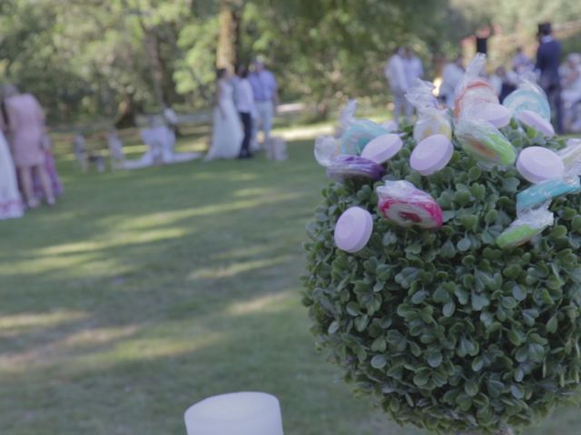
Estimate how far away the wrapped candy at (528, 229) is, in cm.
218.8
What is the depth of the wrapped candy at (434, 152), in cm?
231.4
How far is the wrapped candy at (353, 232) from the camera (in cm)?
232.6
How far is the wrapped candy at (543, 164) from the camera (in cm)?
230.9
